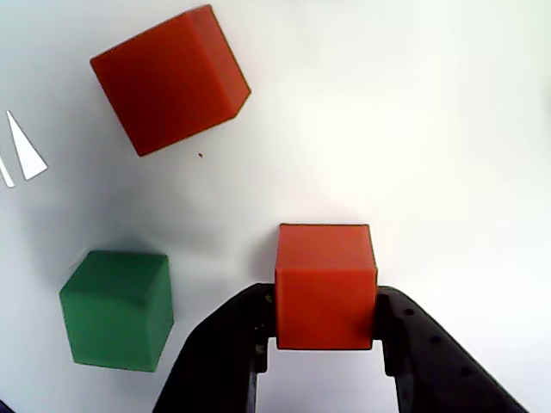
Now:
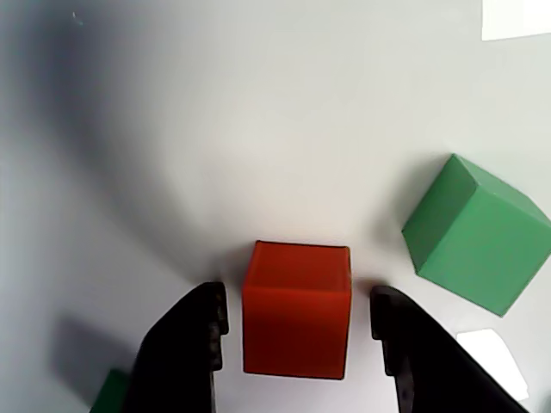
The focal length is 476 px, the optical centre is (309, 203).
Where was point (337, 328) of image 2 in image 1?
moved
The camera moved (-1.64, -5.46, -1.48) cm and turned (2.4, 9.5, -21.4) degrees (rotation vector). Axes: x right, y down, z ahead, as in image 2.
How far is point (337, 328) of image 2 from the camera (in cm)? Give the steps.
Match in image 1: it moved, so can't triangulate
Depth by eye ≈ 8.9 cm
